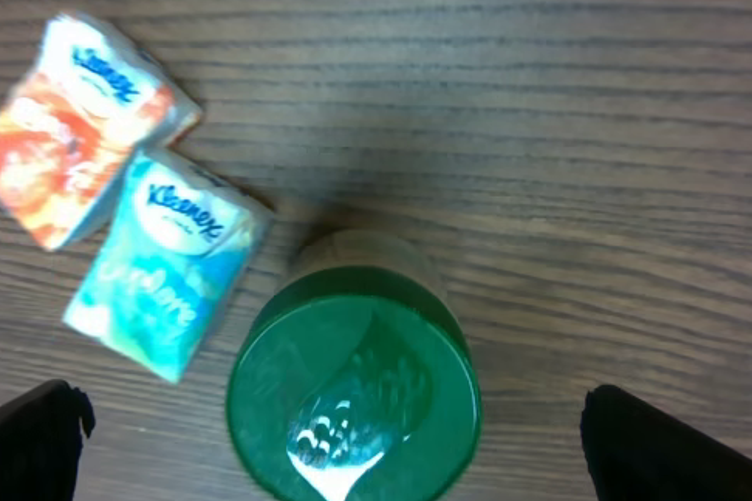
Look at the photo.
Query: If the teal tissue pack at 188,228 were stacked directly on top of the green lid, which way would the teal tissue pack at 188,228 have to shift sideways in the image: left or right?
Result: Right.
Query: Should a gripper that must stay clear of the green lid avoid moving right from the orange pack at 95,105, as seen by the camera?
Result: Yes.
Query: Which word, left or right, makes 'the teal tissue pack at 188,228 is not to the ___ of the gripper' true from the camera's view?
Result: Right.
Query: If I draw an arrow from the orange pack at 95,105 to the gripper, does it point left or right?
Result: Right.
